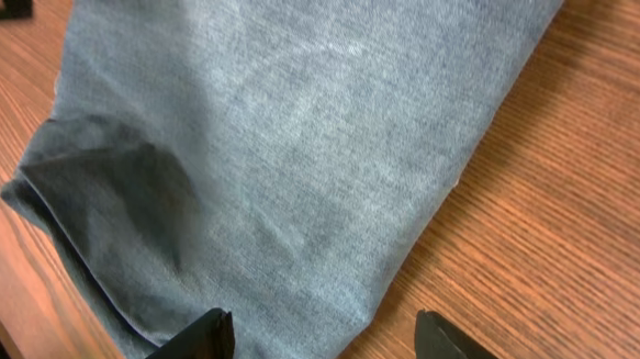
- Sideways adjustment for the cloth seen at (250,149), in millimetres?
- Left 43 millimeters.
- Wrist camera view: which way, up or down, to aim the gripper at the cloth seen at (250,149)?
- Up.
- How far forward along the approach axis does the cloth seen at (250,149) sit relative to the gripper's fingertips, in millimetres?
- 125 millimeters.
